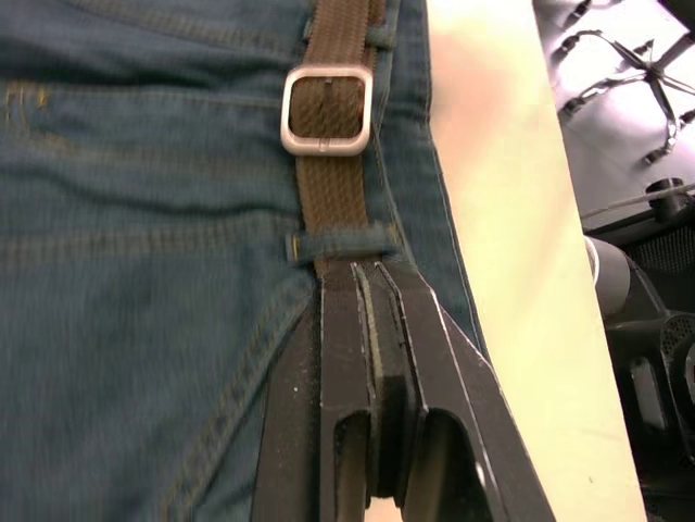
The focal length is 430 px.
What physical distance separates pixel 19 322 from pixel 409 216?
156 millimetres

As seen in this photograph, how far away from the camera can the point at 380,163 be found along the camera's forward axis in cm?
19.4

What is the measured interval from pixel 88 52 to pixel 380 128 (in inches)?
5.68

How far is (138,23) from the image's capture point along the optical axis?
0.724 feet

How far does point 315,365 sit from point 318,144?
13.2 cm

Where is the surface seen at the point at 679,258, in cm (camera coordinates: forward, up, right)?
(48.4, -0.1, 38.8)

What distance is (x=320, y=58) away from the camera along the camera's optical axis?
7.92 inches

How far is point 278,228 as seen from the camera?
0.580 ft

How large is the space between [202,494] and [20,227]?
124mm

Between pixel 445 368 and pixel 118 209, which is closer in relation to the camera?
pixel 445 368

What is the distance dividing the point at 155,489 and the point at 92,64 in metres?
0.19

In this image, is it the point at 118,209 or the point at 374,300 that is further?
the point at 118,209

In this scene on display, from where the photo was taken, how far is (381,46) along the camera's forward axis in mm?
219

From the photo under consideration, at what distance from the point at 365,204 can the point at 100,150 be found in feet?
0.39

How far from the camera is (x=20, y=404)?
0.14 m

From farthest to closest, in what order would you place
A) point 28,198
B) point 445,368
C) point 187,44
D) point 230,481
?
point 187,44 → point 28,198 → point 230,481 → point 445,368

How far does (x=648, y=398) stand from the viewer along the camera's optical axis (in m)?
0.31

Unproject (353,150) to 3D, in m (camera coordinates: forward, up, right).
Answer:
(0.177, 0.044, 0.004)

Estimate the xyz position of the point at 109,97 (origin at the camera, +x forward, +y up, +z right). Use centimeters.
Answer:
(19.6, 7.4, -10.9)

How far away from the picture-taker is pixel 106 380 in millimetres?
149

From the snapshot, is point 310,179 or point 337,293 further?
point 310,179

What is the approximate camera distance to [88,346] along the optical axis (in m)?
0.15

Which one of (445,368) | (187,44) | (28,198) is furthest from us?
(187,44)
